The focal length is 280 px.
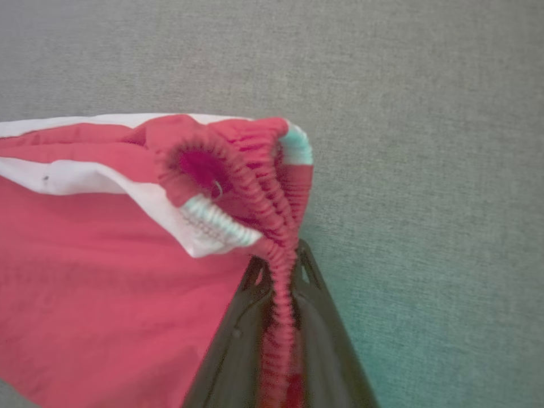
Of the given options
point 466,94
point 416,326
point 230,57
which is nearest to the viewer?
point 416,326

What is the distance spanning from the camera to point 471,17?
0.541 ft

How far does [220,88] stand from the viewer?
0.572 ft

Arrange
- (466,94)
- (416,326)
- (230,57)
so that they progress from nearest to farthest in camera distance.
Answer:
(416,326), (466,94), (230,57)

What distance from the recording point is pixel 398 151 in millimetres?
144

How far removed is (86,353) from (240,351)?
0.374ft

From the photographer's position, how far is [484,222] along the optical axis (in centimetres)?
12.8

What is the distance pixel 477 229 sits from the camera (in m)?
0.13

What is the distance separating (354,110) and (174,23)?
142 millimetres

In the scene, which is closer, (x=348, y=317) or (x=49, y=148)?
(x=348, y=317)

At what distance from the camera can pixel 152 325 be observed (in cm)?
12.5

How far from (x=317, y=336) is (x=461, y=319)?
0.10 metres

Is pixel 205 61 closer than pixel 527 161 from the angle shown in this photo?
No

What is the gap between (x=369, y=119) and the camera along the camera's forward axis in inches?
5.98

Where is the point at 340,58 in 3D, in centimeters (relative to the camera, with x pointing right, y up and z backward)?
(4.0, 8.4, -16.7)

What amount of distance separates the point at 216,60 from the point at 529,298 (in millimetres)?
210

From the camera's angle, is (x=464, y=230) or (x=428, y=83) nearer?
(x=464, y=230)

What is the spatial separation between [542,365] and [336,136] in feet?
0.46

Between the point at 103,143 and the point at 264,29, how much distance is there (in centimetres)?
12.0

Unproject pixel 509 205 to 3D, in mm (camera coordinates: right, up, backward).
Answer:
(113, -1, -128)

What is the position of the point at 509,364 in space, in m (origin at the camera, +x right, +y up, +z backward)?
(0.103, -0.070, -0.110)

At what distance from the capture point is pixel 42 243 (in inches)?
5.75

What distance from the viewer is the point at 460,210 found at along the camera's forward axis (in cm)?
13.1
